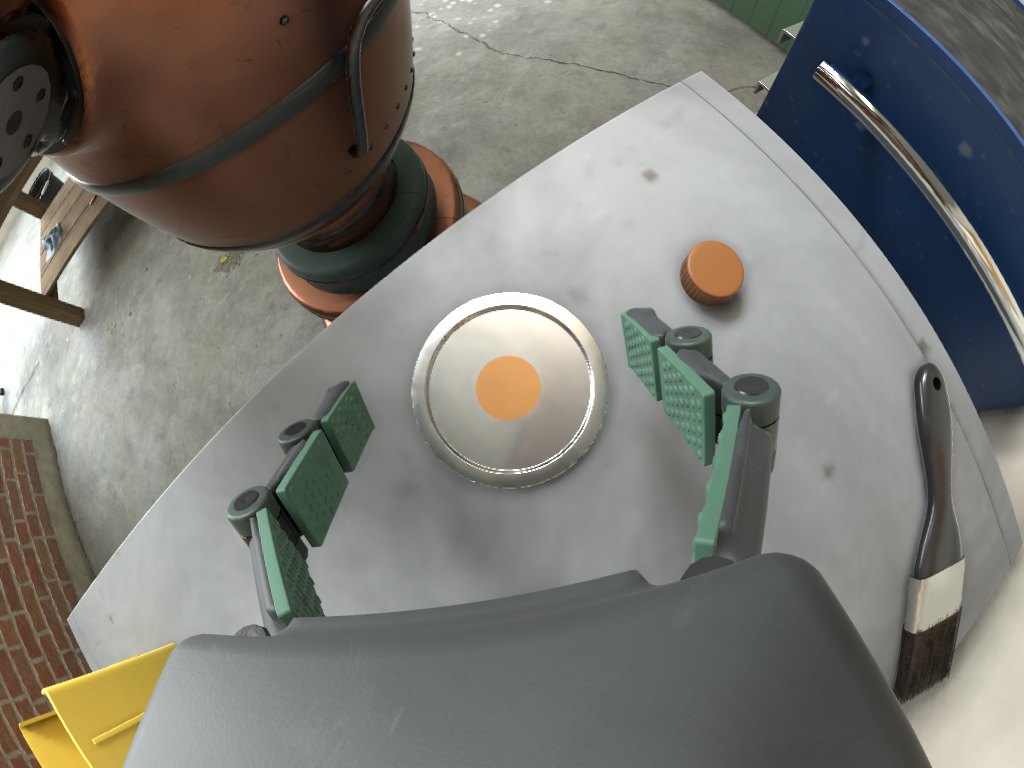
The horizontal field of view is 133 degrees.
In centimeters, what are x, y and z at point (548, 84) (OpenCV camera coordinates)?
(12.4, -101.7, 125.9)

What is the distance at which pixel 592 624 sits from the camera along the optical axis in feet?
0.134

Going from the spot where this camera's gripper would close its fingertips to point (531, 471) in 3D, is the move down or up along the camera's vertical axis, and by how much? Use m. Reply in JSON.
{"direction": "down", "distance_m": 0.042}

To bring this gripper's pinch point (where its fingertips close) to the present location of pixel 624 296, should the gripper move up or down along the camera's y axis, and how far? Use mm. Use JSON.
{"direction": "up", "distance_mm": 45}

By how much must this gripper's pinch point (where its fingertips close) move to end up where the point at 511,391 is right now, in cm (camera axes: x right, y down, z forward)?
(0.8, 0.4, 4.8)

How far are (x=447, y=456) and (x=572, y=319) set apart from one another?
0.303 feet

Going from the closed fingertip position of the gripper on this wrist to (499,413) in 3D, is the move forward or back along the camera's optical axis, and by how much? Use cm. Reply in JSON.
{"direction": "forward", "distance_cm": 4.7}

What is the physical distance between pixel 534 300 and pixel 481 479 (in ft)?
0.306

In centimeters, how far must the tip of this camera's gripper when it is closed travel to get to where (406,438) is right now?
7.5

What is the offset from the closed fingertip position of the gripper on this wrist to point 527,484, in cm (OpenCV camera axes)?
(1.6, 4.9, 3.9)

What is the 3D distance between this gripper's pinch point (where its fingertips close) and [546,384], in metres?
0.053

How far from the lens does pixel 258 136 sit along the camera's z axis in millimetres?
253

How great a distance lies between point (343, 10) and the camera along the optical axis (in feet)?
0.721

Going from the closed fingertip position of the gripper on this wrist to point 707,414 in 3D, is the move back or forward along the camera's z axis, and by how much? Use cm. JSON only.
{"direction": "back", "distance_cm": 6.3}

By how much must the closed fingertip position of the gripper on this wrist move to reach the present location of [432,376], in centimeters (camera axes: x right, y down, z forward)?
(-3.2, -0.4, 5.4)

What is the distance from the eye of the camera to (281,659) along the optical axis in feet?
0.138

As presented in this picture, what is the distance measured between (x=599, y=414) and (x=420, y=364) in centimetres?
9.3

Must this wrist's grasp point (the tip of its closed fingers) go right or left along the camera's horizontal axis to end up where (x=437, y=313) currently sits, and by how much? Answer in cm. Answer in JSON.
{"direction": "left", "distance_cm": 3.1}

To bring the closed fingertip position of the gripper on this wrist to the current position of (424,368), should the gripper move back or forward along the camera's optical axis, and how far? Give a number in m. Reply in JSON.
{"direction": "forward", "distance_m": 0.053}

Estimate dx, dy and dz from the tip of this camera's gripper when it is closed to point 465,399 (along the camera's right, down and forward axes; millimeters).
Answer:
(-15, 8, 50)
